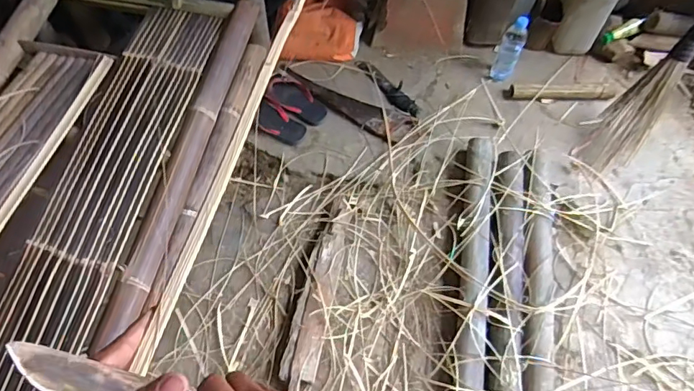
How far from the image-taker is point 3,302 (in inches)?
40.11

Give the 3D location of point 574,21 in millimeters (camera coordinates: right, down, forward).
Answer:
(648, -496, 1523)

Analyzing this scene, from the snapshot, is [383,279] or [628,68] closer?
[383,279]

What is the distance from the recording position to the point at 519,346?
121.0cm

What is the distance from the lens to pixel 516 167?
54.68 inches

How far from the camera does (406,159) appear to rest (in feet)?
4.878

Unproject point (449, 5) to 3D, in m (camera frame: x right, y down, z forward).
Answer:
(0.288, -0.539, 1.494)

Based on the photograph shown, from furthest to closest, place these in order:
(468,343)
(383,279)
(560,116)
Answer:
(560,116)
(383,279)
(468,343)

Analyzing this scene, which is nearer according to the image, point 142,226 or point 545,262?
point 142,226

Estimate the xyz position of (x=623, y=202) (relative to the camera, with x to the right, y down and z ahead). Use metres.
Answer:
(0.760, 0.022, 1.441)

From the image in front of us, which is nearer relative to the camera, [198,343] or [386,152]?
[198,343]

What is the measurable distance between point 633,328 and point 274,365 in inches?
35.99

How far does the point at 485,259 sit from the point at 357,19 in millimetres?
865

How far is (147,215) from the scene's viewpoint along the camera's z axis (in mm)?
1111

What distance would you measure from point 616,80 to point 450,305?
87.3 centimetres

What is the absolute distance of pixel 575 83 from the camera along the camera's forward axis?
5.138 feet

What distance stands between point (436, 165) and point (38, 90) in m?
1.078

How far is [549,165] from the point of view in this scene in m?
1.424

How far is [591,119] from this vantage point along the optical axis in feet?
5.005

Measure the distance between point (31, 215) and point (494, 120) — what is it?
1.259 meters

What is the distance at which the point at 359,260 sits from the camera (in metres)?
1.386

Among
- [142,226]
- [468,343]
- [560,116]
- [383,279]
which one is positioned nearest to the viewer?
[142,226]

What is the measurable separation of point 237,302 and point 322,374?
29.9 centimetres
